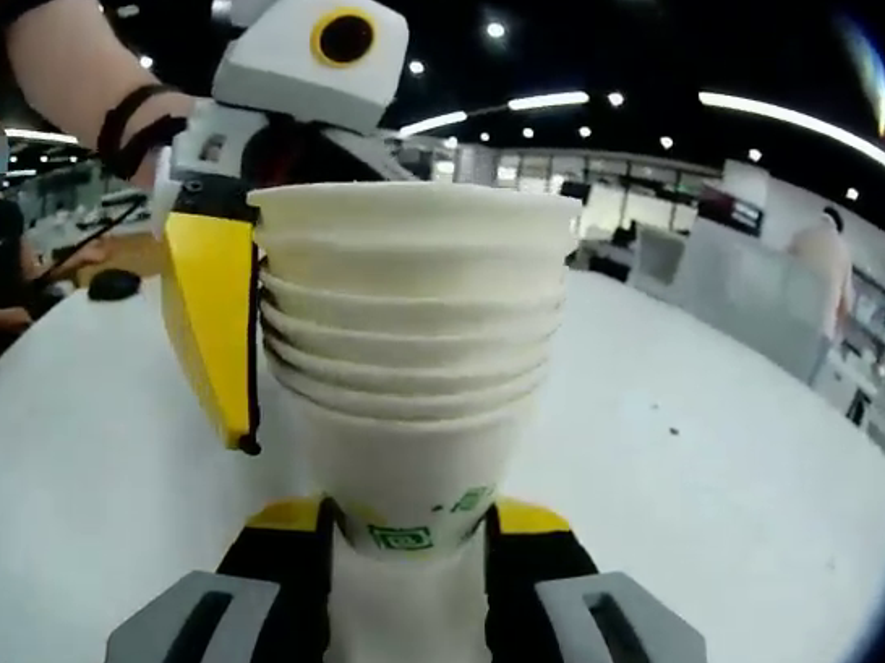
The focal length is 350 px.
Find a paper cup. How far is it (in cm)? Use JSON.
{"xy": [482, 350], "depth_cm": 6.4}
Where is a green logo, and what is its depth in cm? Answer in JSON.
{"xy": [399, 538], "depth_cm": 9.1}
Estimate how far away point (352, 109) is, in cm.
12.3
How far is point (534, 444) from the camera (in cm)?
18.6
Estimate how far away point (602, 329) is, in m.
0.40
